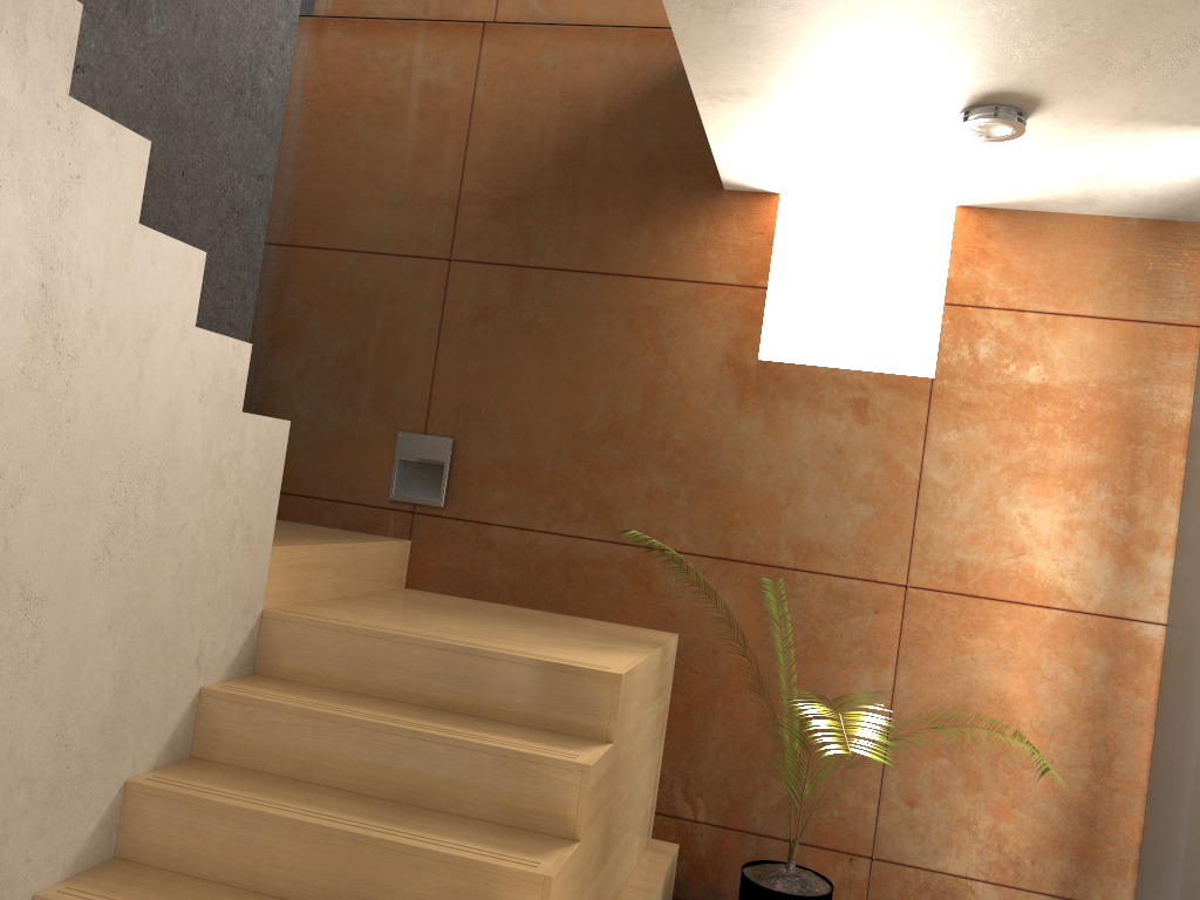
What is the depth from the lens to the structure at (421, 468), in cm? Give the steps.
Edge pixels: (426, 434), (416, 503)
Real span across the line of sight ≈ 26.4 cm
Span in the image = √((426 - 416)² + (503 - 434)²) = 70 px
Focal length ≈ 1040 px
Distance = focal length × real span / span in the image = 1040 × 26.4 / 70 = 392.2 cm
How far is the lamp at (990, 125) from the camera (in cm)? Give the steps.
Edge pixels: (962, 121), (1026, 121)
Real span across the line of sight ≈ 17.1 cm
Span in the image = 1026 - 962 = 64 px
Distance = focal length × real span / span in the image = 1040 × 17.1 / 64 = 277.9 cm
